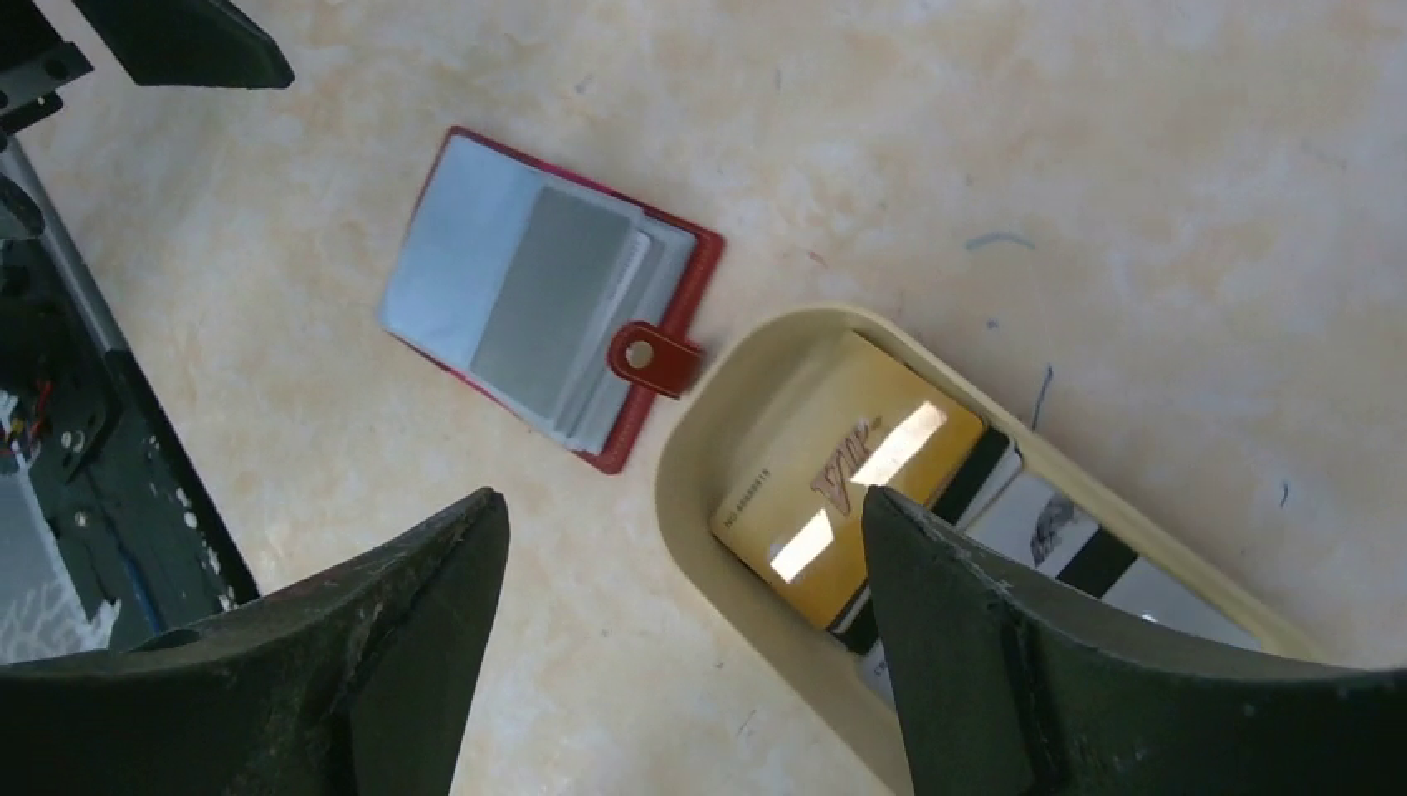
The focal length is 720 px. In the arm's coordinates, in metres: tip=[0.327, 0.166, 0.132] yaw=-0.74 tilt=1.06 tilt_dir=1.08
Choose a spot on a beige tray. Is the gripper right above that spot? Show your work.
Beige tray: pixel (803, 654)
Spot straight below the gripper: (811, 503)
Offset right in the image: about -0.004 m
Offset up in the image: about -0.048 m
Image right, in the arm's axes = (cos(yaw), sin(yaw)) = (cos(-0.74), sin(-0.74)) = (0.738, -0.674)
Image up, in the arm's axes = (-sin(yaw), cos(yaw)) = (0.674, 0.738)
Move = offset right * image right + offset up * image up = -0.004 * (0.738, -0.674) + (-0.048) * (0.674, 0.738) = (-0.035, -0.033) m
New position = tip + move = (0.327, 0.166) + (-0.035, -0.033) = (0.292, 0.133) m
Distance to move = sqrt((-0.035)^2 + (-0.033)^2) = 0.048 m
Lined up (within 0.02 m)? 0.048 >= 0.02, so no
